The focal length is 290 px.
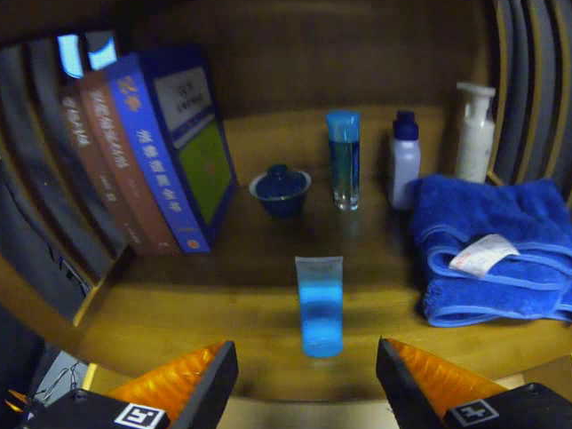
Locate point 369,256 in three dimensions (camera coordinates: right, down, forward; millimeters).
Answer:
(86, 49, 292)

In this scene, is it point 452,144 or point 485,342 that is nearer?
point 485,342

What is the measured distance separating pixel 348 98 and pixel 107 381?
0.507 metres

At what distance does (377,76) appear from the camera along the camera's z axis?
1.109 feet

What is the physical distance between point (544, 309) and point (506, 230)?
0.084 meters

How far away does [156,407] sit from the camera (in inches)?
2.84

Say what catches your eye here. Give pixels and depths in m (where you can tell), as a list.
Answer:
- lidded cup (281, 190): 0.342 m
- tabletop (229, 319): 0.248 m
- clear bottle (343, 159)
- folded towel (496, 247): 0.169 m
- blue tube (320, 305): 0.218 m

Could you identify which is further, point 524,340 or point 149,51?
point 149,51

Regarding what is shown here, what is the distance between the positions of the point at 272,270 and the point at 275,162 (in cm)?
21.3

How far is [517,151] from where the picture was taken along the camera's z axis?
0.948ft

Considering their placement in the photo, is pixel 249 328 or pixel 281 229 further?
pixel 281 229

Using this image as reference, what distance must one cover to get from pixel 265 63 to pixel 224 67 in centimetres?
5.7

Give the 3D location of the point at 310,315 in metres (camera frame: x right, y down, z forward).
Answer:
(0.018, 0.089, 0.210)

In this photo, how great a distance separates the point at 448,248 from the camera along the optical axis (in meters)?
0.188

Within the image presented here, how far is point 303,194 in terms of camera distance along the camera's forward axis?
0.341m

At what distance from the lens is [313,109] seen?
380mm

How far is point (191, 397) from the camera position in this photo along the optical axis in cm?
8.1

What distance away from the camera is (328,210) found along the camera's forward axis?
0.374 meters
